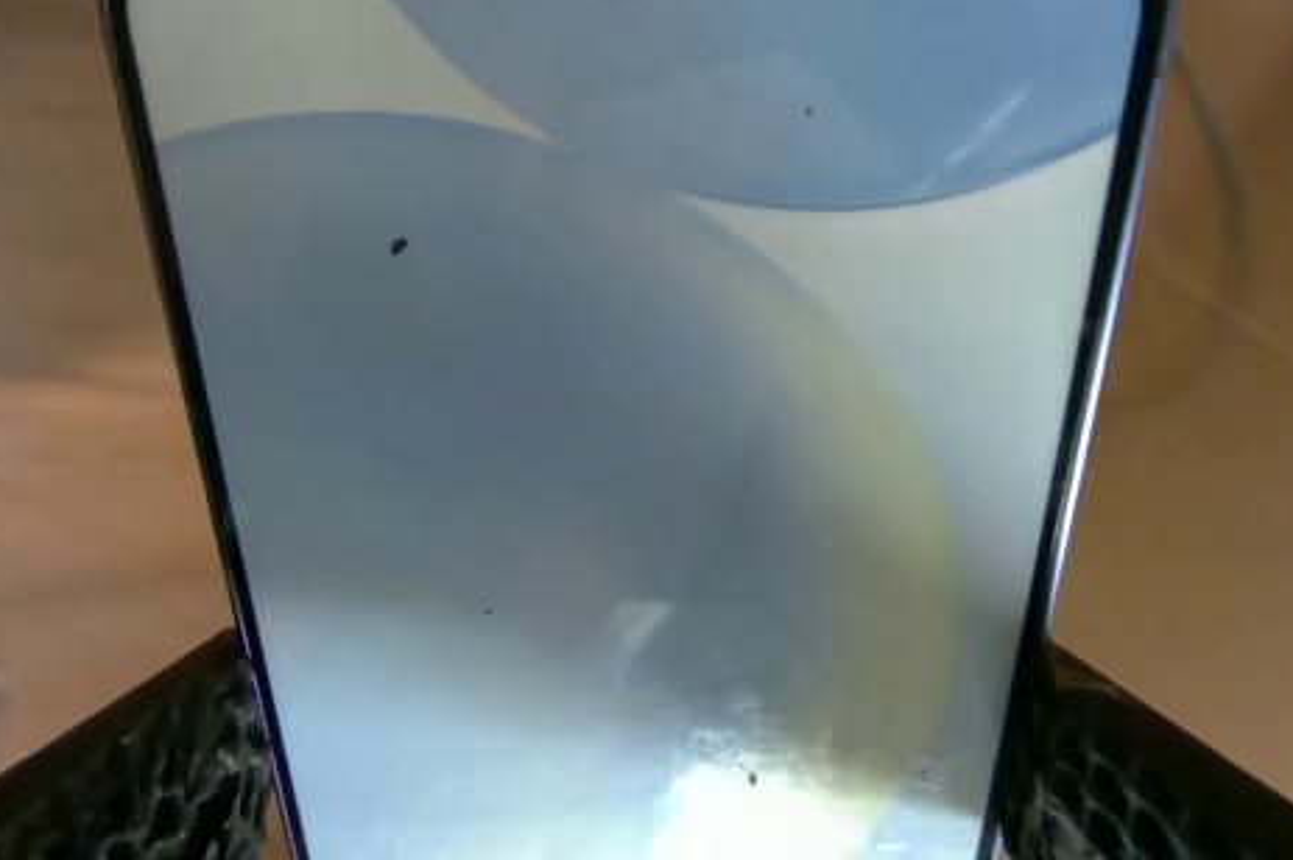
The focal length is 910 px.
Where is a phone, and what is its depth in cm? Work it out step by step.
Position in the image: (638, 157)
Endpoints: (182, 368), (1098, 362)
Apparent span = √((1098 − 182)² + (368 − 362)²) = 916 px
Actual span ≈ 7.7 cm
Distance from the camera = focal length × actual span ÷ apparent span = 910 × 7.7 ÷ 916 = 7.6 cm
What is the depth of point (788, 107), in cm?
6.8
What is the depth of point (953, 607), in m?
0.084
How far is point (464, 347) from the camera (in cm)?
7.7
